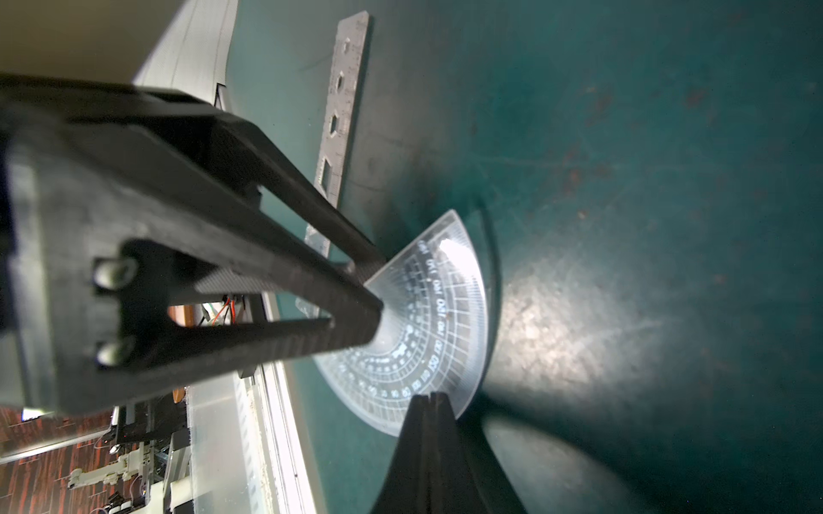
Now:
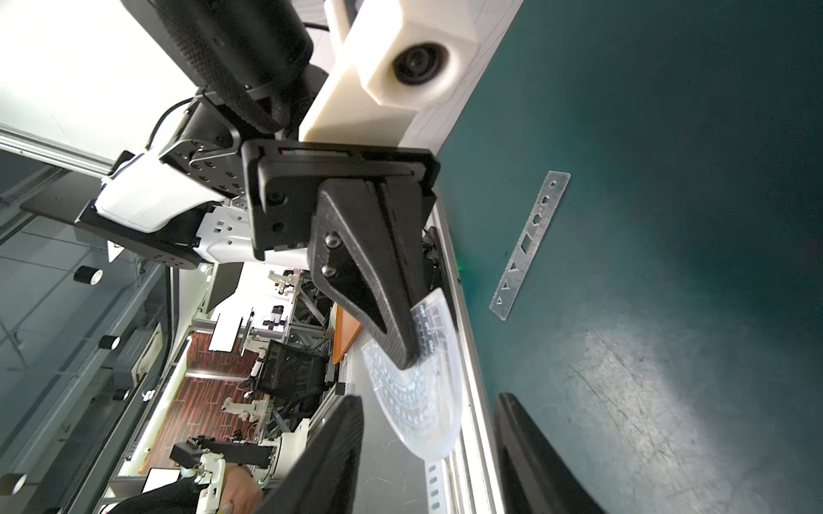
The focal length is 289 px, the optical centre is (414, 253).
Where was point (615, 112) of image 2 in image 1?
out of view
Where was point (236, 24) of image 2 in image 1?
moved
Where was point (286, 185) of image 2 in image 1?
moved
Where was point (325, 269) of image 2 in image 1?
moved
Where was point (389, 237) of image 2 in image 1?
moved
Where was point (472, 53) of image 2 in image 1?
moved
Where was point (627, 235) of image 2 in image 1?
[491, 72]
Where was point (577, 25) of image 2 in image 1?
out of view
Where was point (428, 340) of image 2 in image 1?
moved
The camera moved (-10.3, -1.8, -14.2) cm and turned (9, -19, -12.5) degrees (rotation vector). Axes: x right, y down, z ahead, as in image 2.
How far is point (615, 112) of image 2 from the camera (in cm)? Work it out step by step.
Match in image 1: out of view, so can't triangulate
Depth ≈ 27.1 cm
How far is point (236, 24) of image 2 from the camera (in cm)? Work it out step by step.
Match in image 1: it moved, so can't triangulate
Depth ≈ 15.3 cm
